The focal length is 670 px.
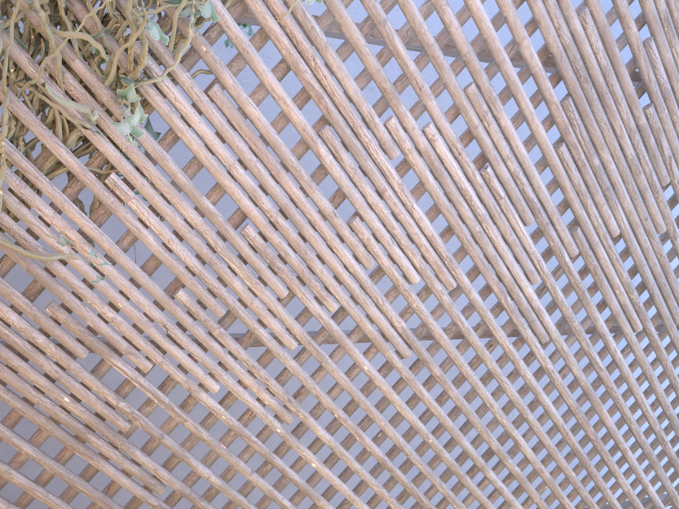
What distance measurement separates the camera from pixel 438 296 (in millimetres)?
2106

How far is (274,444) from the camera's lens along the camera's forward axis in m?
3.32

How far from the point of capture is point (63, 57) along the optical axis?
1674 mm

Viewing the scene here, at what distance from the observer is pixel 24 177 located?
66.9 inches

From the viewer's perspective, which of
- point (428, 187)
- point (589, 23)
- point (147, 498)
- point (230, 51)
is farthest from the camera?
point (230, 51)

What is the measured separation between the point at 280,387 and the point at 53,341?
0.61 meters

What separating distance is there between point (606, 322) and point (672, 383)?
1.38 feet

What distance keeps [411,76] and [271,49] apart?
1327 mm

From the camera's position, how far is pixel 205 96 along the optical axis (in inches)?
70.7

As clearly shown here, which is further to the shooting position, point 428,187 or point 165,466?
point 428,187

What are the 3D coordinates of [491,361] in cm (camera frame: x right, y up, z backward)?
(49, -33, -220)

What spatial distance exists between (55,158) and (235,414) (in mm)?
1817

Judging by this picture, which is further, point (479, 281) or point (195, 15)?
point (479, 281)

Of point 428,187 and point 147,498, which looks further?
point 428,187

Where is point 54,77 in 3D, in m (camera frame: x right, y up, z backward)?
(-0.61, 0.35, -1.68)

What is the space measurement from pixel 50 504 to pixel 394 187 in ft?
4.14

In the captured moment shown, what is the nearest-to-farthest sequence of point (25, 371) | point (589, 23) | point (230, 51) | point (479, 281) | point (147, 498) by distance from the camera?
point (25, 371) → point (147, 498) → point (589, 23) → point (230, 51) → point (479, 281)

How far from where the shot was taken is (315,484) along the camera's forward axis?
205 centimetres

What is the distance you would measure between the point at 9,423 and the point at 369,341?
1.05 metres

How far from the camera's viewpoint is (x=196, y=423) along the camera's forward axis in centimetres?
183

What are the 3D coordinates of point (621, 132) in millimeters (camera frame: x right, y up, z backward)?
(864, 346, -2312)

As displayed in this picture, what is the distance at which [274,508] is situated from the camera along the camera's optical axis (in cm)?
334

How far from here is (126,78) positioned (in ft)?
5.54
